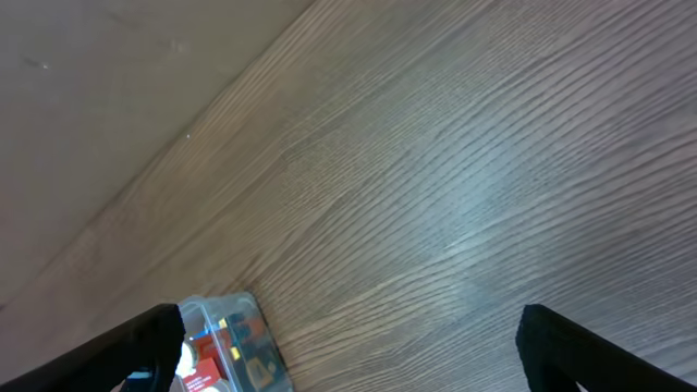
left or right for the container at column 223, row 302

left

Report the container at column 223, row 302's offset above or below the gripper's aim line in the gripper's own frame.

down by 24.9 cm

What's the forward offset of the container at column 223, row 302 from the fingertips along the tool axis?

28.9 cm

